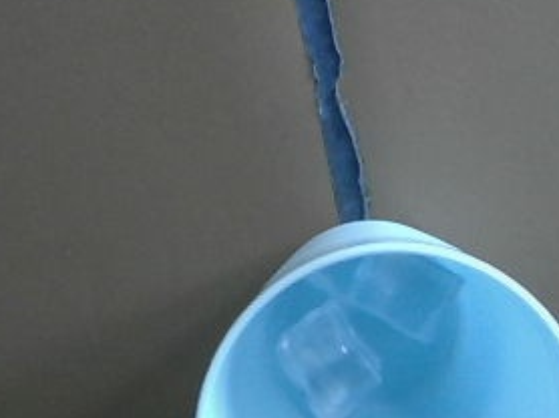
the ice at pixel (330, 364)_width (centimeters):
2.2
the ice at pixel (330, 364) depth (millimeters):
258
